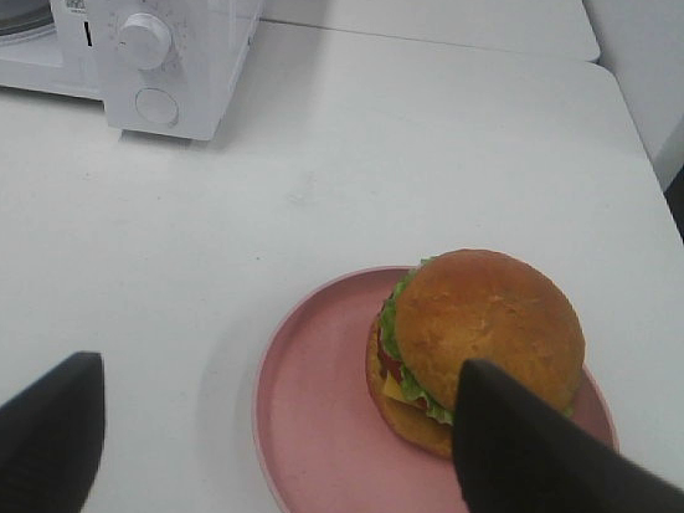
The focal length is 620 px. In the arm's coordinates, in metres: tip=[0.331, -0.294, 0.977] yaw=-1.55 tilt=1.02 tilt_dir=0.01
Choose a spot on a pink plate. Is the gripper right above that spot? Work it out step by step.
Pink plate: pixel (312, 429)
Going straight down, the gripper lands: below the image
Error right in the image ≈ 0.026 m
Error up in the image ≈ 0.083 m
Image right, in the arm's axes = (cos(yaw), sin(yaw)) = (cos(-1.55), sin(-1.55)) = (0.021, -1.000)
Image up, in the arm's axes = (-sin(yaw), cos(yaw)) = (1.000, 0.021)
Move = error right * image right + error up * image up = 0.026 * (0.021, -1.000) + 0.083 * (1.000, 0.021) = (0.084, -0.024) m
Goal = tip + move = (0.331, -0.294) + (0.084, -0.024) = (0.415, -0.318) m
Length of the move = sqrt(0.084^2 + (-0.024)^2) = 0.087 m
Lined up (within 0.02 m)? 0.087 >= 0.02, so no
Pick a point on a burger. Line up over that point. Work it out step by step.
Burger: pixel (483, 332)
Going straight down, the gripper lands: below the image
Error right in the image ≈ 0.097 m
Error up in the image ≈ 0.092 m
Image right, in the arm's axes = (cos(yaw), sin(yaw)) = (cos(-1.55), sin(-1.55)) = (0.021, -1.000)
Image up, in the arm's axes = (-sin(yaw), cos(yaw)) = (1.000, 0.021)
Move = error right * image right + error up * image up = 0.097 * (0.021, -1.000) + 0.092 * (1.000, 0.021) = (0.094, -0.095) m
Goal = tip + move = (0.331, -0.294) + (0.094, -0.095) = (0.425, -0.389) m
Length of the move = sqrt(0.094^2 + (-0.095)^2) = 0.134 m
Lined up to begin with (within 0.02 m)? 0.134 >= 0.02, so no
